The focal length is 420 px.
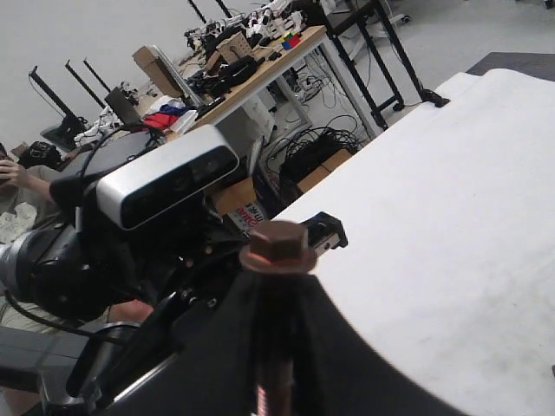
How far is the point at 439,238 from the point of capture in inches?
19.68

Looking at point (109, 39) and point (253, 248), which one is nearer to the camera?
point (253, 248)

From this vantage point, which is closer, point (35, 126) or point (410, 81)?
point (410, 81)

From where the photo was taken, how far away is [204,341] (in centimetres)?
8.2

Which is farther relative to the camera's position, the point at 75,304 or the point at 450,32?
the point at 450,32

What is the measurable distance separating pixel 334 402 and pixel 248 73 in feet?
6.018

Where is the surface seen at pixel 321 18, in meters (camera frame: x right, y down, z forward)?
(0.190, -0.751, 1.878)

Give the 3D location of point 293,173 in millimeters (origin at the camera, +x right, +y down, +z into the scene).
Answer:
(76, -76, 2073)

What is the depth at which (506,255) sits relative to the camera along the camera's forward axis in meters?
0.431

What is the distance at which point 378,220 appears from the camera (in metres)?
0.590

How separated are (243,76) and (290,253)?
1.770 m

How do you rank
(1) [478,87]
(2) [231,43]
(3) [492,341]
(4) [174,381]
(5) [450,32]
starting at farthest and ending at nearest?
1. (5) [450,32]
2. (2) [231,43]
3. (1) [478,87]
4. (3) [492,341]
5. (4) [174,381]

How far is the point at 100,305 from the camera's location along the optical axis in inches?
11.98

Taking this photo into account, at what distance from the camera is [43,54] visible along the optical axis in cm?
348.7

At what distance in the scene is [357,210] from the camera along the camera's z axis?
2.087ft

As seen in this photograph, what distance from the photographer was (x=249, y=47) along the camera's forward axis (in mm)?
1969

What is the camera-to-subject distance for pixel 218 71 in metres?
1.934

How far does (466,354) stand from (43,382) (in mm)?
383

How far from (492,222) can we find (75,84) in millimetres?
3792

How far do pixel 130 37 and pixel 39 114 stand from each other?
3.273 ft

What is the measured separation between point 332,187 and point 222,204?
138.5cm

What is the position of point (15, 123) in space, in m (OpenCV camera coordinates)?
(-2.184, -0.547, 3.559)

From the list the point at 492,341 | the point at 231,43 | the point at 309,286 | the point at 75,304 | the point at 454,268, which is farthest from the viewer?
the point at 231,43
